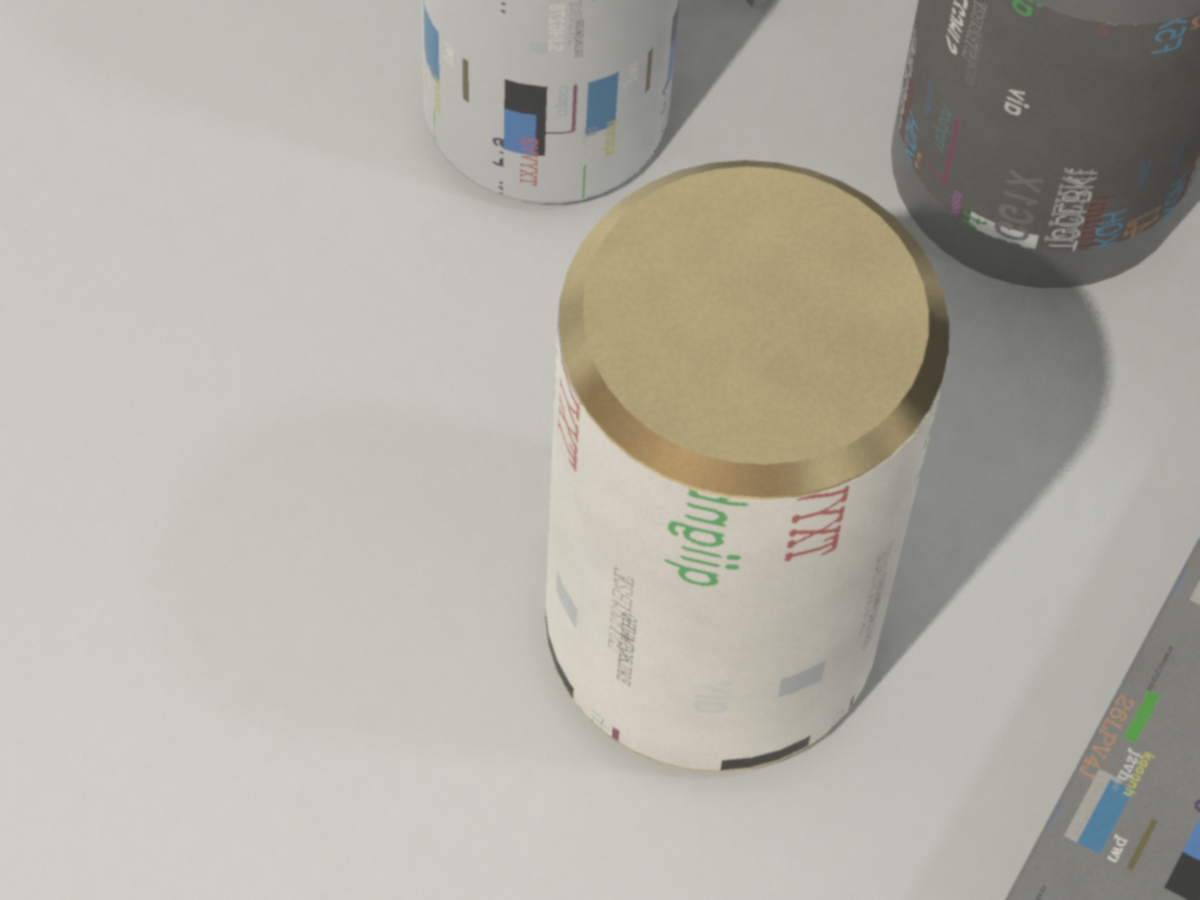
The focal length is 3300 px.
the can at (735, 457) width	2.5 inches
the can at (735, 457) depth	21.2 inches
